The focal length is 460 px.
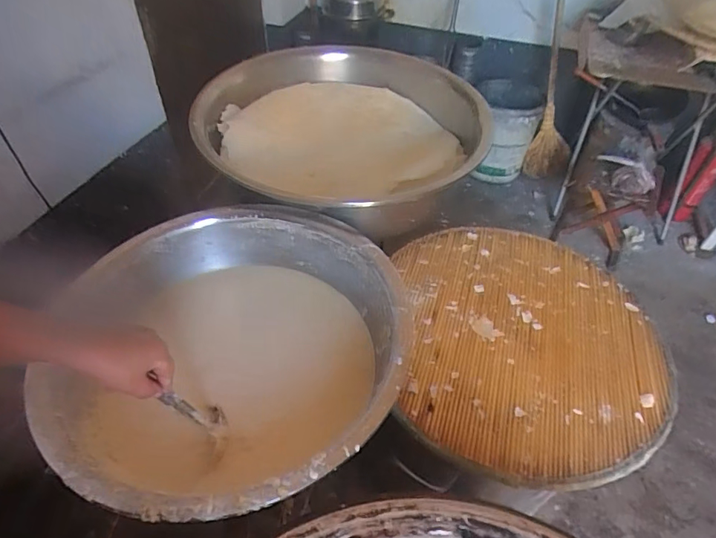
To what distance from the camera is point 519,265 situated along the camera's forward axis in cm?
102.6

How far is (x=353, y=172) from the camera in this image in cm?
124.6

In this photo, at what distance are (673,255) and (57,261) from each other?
215.3 centimetres

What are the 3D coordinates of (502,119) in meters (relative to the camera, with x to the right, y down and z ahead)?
(0.584, -0.605, 1.849)

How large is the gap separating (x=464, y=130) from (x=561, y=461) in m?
0.832

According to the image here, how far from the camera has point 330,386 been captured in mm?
774

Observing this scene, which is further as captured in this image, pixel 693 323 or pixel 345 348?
pixel 693 323

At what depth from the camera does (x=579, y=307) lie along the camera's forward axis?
95.8cm

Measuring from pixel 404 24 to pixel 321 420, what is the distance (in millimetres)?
1927

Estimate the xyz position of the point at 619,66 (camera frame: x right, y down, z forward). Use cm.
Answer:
(83.9, -64.8, 146.4)

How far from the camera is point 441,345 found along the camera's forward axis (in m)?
0.877

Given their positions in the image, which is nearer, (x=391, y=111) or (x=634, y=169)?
(x=391, y=111)

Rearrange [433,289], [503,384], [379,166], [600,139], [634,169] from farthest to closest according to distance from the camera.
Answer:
1. [600,139]
2. [634,169]
3. [379,166]
4. [433,289]
5. [503,384]

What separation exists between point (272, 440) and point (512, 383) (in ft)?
1.417

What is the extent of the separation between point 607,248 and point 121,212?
1784 mm

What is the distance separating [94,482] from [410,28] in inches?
82.76

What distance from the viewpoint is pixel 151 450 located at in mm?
691

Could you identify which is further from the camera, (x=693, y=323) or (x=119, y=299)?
(x=693, y=323)

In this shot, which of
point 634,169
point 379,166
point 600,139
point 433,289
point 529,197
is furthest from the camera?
point 529,197

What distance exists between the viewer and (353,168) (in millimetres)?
1246

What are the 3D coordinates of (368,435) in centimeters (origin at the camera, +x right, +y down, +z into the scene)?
(1.3, 21.2, 58.3)

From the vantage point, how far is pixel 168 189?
1.474m

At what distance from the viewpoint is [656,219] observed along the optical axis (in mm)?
1911
